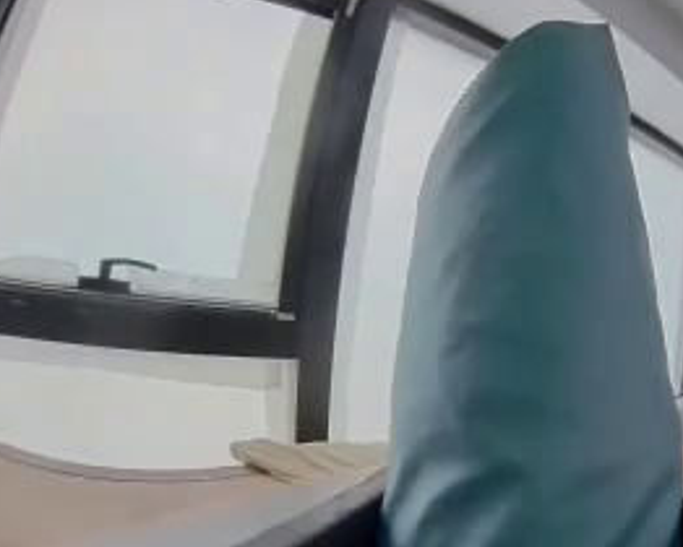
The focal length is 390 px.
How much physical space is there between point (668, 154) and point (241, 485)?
74.11 inches

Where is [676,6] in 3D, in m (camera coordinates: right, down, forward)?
(0.960, -0.905, 0.792)

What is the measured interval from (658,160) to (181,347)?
1.857 metres

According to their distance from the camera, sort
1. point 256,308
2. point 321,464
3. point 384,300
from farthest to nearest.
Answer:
point 384,300 > point 256,308 > point 321,464

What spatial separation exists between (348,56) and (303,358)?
69.7 centimetres

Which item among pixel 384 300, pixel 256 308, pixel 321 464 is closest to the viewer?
pixel 321 464

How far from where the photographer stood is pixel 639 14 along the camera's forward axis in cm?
79.1

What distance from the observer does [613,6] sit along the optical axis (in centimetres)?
76.5

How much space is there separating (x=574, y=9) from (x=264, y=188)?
0.899 meters

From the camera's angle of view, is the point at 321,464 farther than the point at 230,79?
No

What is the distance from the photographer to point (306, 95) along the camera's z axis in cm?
96.4

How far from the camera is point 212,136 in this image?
953 millimetres

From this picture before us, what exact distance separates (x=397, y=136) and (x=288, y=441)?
805 millimetres

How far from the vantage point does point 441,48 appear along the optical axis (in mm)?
1054

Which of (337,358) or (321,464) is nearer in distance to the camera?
(321,464)

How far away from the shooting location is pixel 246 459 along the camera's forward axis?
611 mm

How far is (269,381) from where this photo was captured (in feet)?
3.166

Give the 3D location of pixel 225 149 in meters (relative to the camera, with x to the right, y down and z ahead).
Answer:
(-0.278, -0.280, 0.960)

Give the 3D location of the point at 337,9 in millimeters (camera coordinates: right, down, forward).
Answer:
(-55, -643, 913)

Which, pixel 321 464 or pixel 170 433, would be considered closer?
pixel 321 464

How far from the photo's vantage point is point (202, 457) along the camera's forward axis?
94.8 cm

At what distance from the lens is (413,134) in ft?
3.451

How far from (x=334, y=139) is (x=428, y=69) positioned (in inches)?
15.81
